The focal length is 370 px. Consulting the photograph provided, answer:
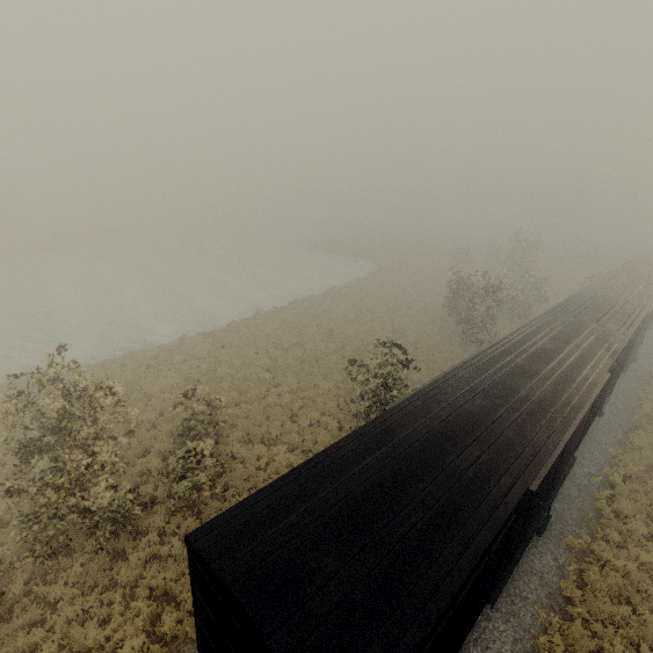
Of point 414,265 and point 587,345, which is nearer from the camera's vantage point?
point 587,345

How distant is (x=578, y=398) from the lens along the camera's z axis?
424 inches

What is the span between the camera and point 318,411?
1811 centimetres

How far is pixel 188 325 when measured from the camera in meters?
28.7

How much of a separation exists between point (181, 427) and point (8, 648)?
21.5 ft

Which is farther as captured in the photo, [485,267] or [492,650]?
[485,267]

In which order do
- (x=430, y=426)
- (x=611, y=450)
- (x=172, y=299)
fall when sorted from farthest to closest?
(x=172, y=299) > (x=611, y=450) > (x=430, y=426)

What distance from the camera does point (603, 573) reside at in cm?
1132

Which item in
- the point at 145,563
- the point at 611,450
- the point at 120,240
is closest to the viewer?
the point at 145,563

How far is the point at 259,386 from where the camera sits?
2035cm

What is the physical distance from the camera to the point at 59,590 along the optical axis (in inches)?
391

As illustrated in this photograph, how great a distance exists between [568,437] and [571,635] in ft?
16.3

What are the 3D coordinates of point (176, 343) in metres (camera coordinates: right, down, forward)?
(-10.15, 1.17, 25.04)

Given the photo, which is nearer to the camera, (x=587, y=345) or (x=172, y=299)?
(x=587, y=345)

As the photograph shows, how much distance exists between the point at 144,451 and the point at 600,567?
54.8ft

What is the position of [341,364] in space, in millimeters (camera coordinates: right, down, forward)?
(916, 2353, 22938)

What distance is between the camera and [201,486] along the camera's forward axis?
13559mm

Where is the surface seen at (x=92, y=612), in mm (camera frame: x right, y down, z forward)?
(-6092, 7438, 9632)

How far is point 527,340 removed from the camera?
14.3 metres

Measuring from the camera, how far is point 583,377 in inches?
470

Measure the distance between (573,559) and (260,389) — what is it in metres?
14.3
